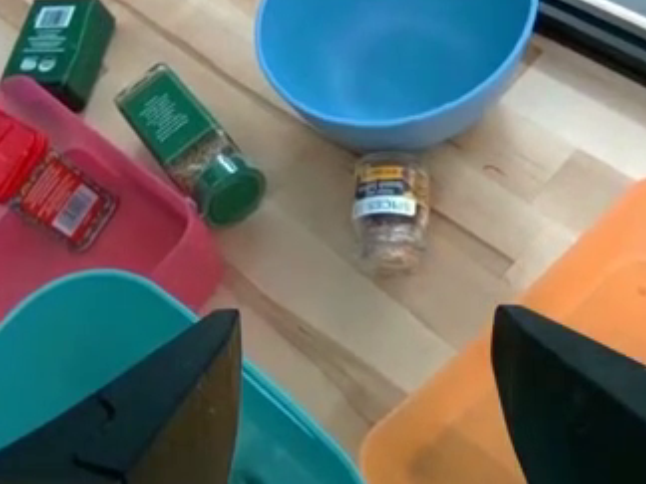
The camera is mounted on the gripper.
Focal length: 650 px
<question>Suppose you trimmed away the right half of the picture. Would most of the small green box at (54, 40) remain?</question>
<answer>yes</answer>
<question>If the robot turned its wrist camera as little as possible so that the small green box at (54, 40) just slipped out of view, would it turn right or left?</question>
<answer>right</answer>
<question>To push the green spice jar at (184, 138) off the nearer of the photo's left and right edges, which side of it do I poke, left or right?</question>
<answer>right</answer>
